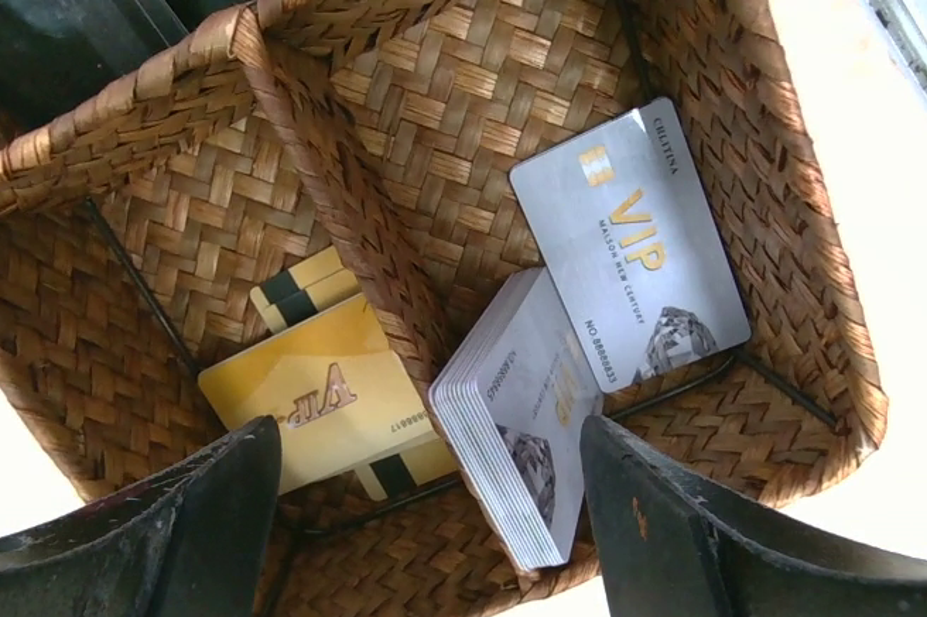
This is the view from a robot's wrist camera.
<question>Would moving the gripper 0.07 metres in its pointing direction leave it still before the brown basket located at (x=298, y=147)?</question>
<answer>No.</answer>
<question>to reach the brown basket do the jaws go right?</question>
<answer>No.</answer>
